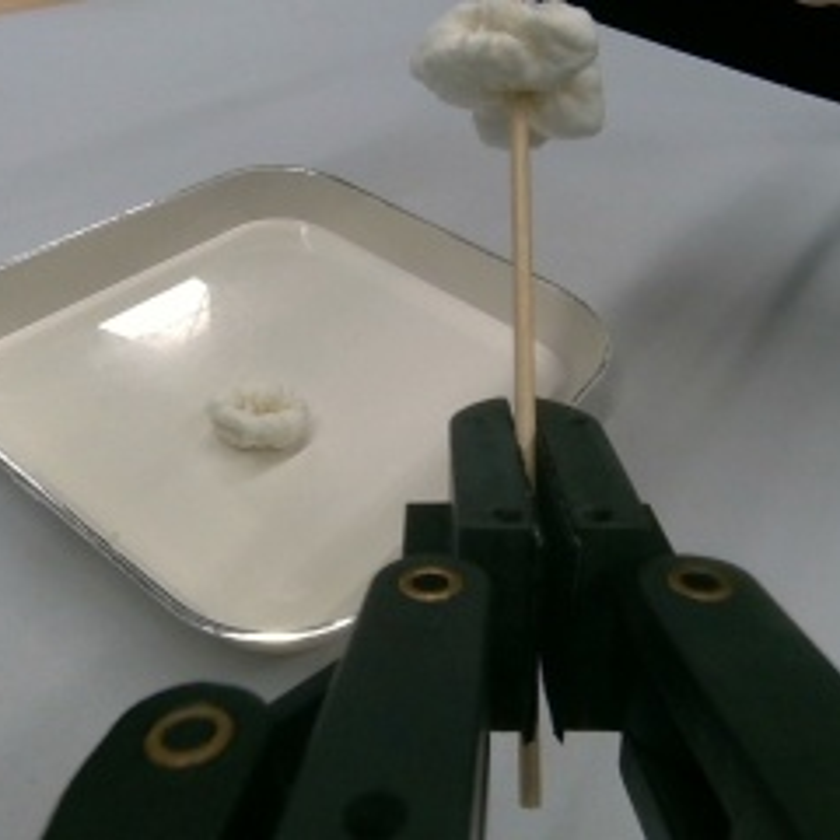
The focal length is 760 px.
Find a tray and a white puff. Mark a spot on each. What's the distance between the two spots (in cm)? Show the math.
Tray: at (264, 278), depth ≈ 25.1 cm
White puff: at (260, 411), depth ≈ 19.5 cm
Difference in the image plane ≈ 4.6 cm
Depth difference = 25.1 − 19.5 = 5.6 cm
Total distance = √(difference in the image plane² + depth difference²) = √(4.6² + 5.6²) = 7.2 cm
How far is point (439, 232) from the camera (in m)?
0.253
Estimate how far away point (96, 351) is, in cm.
21.7
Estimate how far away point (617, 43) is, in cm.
48.2
